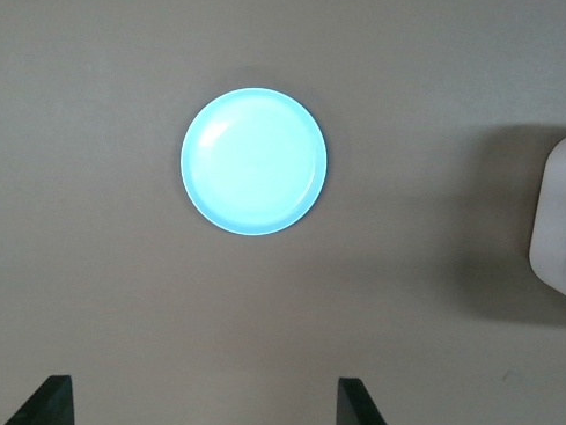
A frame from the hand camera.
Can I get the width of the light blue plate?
183 millimeters

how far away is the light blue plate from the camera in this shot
574 millimeters

